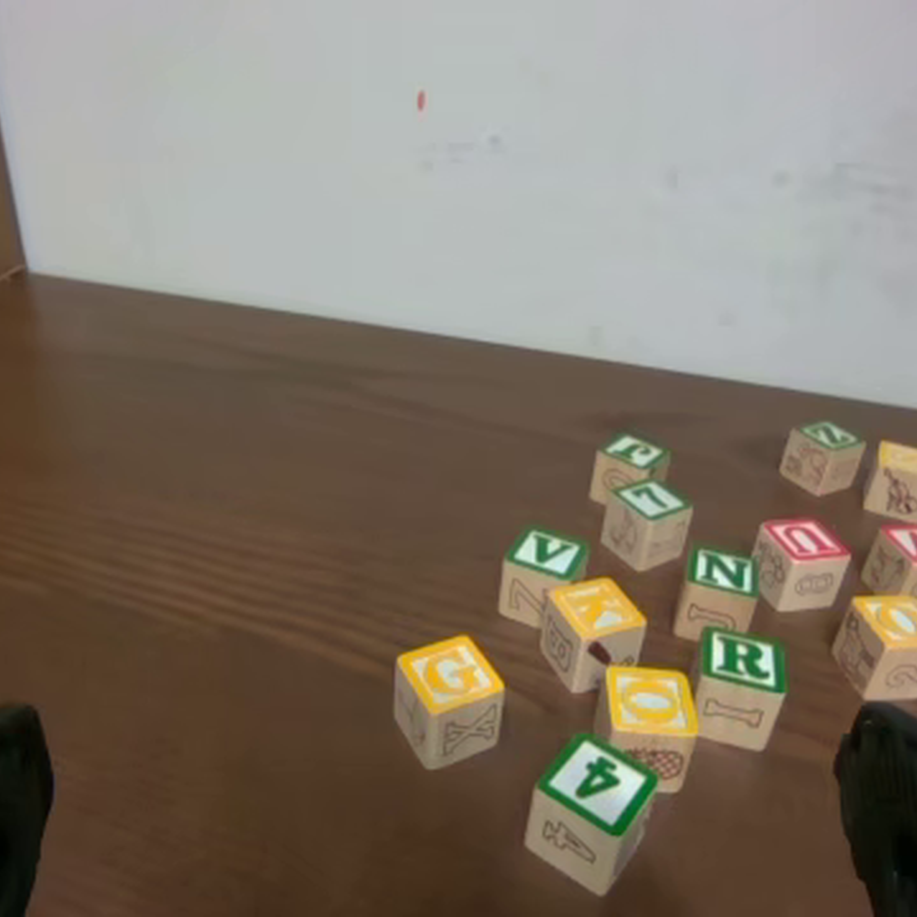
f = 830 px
### distance left right from fingers to the yellow block at 447,671?
0.3 centimeters right.

### Forward distance along the gripper's pointing direction, fingertips to the yellow block at 447,671?
A) 50.3 centimeters
B) 16.2 centimeters
C) 28.6 centimeters
B) 16.2 centimeters

